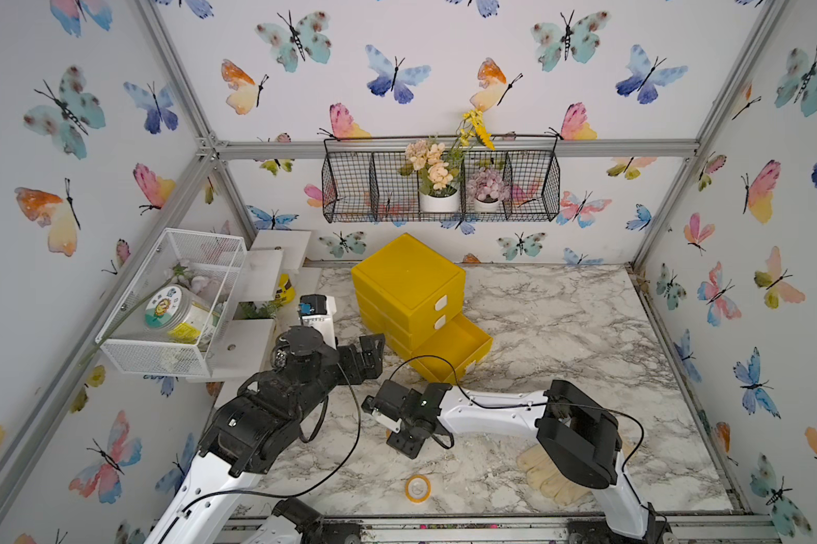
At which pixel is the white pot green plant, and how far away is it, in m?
(245, 310), 0.966 m
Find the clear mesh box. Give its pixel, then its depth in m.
(200, 275), 0.762 m
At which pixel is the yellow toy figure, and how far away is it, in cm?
(285, 291), 107.8 cm
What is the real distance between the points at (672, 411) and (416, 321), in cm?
65.1
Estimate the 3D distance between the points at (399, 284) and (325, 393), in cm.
39.0
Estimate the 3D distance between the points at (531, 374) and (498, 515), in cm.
34.1
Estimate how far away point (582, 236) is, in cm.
118.2
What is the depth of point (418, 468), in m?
0.85
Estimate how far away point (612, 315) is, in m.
1.12
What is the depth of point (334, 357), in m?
0.58
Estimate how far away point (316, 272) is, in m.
1.21
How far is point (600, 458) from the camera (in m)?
0.50
